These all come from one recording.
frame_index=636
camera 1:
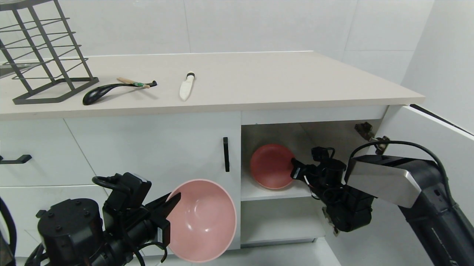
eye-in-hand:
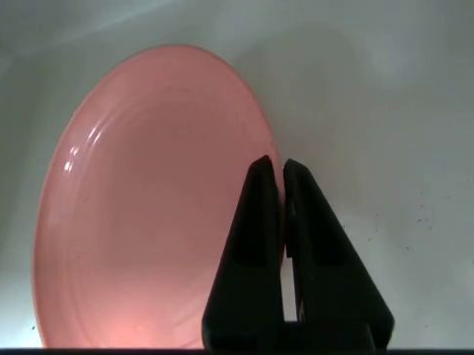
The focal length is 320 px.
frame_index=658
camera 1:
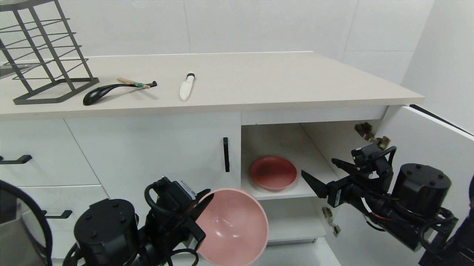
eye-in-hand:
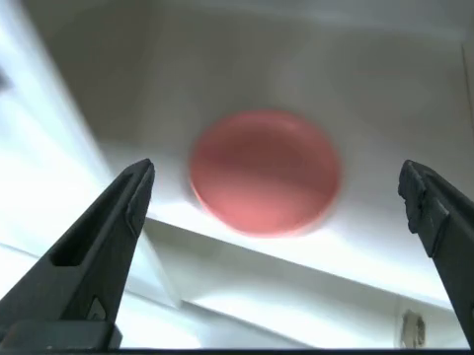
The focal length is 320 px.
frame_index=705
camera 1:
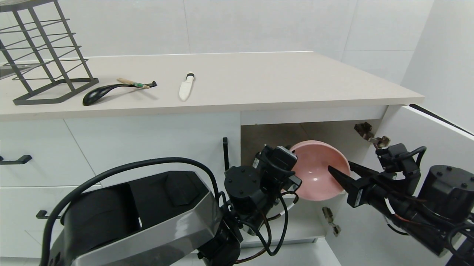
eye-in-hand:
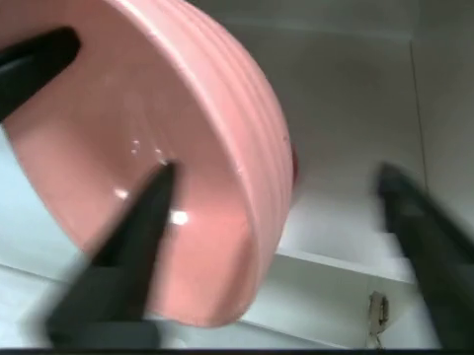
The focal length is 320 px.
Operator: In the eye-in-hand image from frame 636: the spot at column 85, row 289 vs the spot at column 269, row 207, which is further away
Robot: spot at column 85, row 289
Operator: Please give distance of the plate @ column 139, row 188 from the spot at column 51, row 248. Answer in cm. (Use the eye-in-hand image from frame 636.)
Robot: 6
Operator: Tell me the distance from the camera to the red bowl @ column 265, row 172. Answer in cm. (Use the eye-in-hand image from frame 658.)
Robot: 34
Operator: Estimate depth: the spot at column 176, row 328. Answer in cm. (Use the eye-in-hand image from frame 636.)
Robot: 15
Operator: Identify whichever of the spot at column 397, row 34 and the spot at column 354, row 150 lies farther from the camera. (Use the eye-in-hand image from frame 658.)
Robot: spot at column 397, row 34
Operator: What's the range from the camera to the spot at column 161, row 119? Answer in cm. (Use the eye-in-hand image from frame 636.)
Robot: 17
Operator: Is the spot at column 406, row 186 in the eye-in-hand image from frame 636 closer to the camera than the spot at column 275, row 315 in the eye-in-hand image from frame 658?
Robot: yes
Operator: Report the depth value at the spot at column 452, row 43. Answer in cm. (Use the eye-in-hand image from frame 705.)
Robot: 40
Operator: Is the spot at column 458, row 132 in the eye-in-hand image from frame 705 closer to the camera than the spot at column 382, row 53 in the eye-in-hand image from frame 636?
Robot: no
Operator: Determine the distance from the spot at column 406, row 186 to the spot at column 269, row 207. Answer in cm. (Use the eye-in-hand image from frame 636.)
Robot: 7
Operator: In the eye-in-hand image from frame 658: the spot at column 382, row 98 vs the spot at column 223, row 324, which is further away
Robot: spot at column 223, row 324
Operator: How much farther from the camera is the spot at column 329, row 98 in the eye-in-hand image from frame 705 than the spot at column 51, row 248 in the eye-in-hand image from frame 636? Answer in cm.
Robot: 26
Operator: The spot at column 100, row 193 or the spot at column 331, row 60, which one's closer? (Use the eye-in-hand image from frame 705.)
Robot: spot at column 100, row 193
